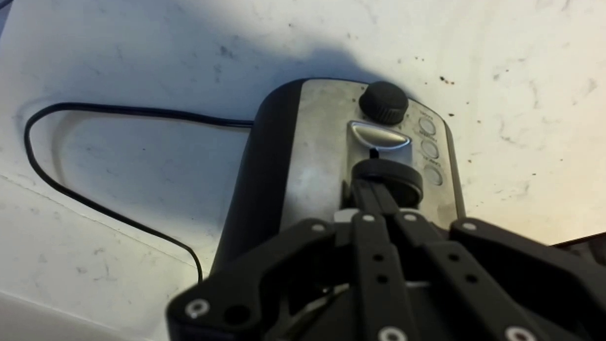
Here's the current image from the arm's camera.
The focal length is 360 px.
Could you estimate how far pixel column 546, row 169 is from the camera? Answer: 28.8cm
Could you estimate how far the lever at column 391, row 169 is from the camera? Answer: 17.7cm
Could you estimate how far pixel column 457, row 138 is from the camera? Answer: 27.5cm
